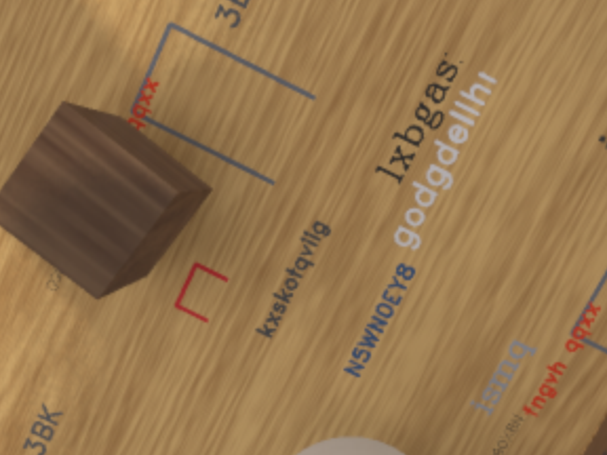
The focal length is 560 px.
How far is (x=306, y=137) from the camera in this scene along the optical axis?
204 mm

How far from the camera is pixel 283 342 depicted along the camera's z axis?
0.211 m

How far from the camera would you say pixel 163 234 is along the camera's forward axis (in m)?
0.189

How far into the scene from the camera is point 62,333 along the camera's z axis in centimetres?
21.8

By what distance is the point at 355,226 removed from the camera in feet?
0.672

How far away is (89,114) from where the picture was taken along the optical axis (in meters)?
0.176
